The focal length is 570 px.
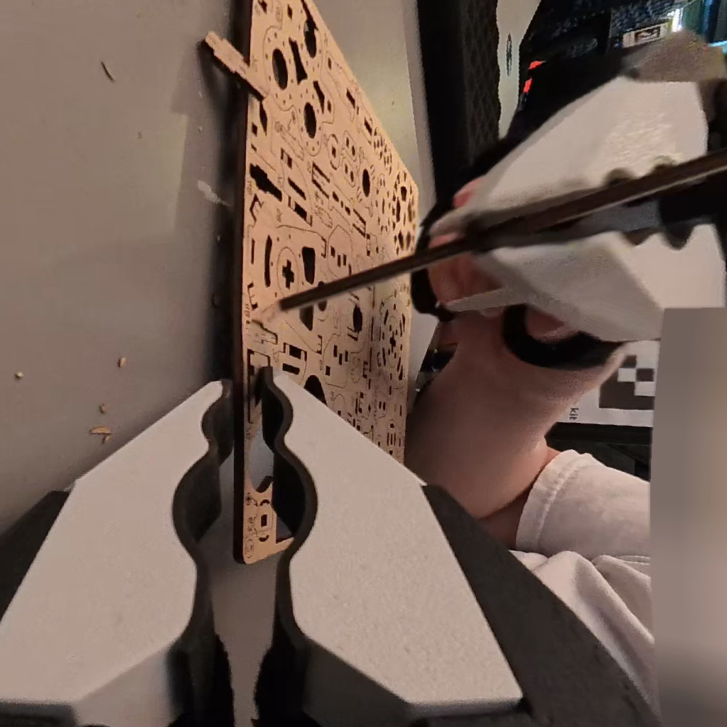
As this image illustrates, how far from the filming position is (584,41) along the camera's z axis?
2.022m

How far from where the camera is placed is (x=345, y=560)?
0.080 meters

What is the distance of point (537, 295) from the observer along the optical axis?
135mm

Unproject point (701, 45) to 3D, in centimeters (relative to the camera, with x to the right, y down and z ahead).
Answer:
(8.8, -8.4, 18.9)

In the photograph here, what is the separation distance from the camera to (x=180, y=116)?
0.444ft

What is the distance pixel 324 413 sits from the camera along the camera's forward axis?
0.378ft

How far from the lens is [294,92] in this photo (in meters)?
0.177

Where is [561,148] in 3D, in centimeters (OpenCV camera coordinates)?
(3.8, -4.4, 13.6)

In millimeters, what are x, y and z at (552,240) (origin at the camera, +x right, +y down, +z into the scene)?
(35, -23, 127)

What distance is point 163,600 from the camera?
0.069 metres

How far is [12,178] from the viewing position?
3.56 inches

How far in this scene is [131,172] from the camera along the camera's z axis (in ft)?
0.389
